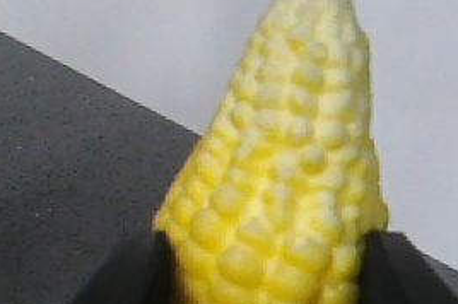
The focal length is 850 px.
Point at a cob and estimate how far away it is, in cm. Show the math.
Location: (265, 216)
Opposite edges: (170, 239), (361, 251)
Size in the image = √((361 - 170)² + (251 - 239)²) = 191 px
Actual size ≈ 2.5 cm
Depth = focal length · actual size / size in the image = 850 · 2.5 / 191 = 11.1 cm
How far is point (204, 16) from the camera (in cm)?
65.8
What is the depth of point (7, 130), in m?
0.70
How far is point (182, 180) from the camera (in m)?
0.12
